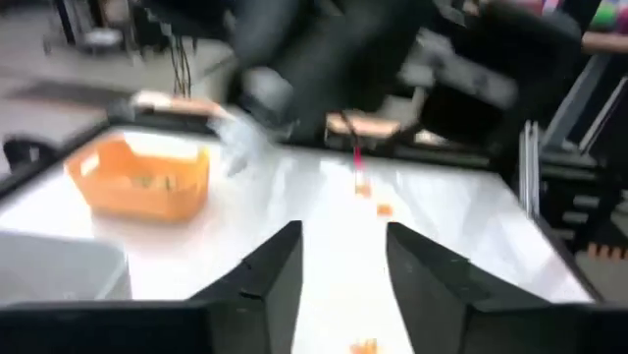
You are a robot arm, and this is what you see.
Give the along-axis distance from the fingertip plane to the orange-yellow tray at (142, 177).
32.5 centimetres.
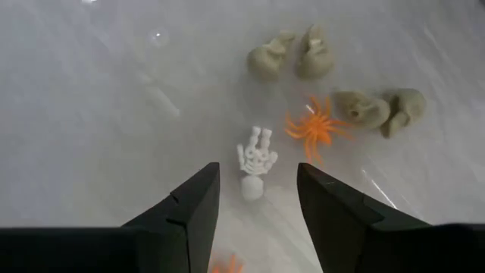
Give the along-axis distance from the fingertip plane to the orange spider at (314, 128).
2.0 centimetres.
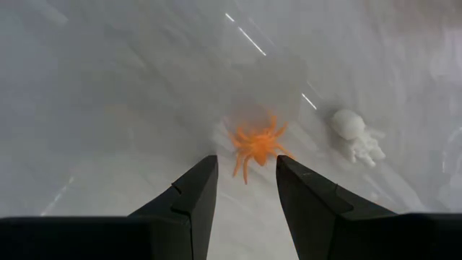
Give the along-axis distance from the fingertip plane to the orange spider at (258, 146).
0.5 centimetres.
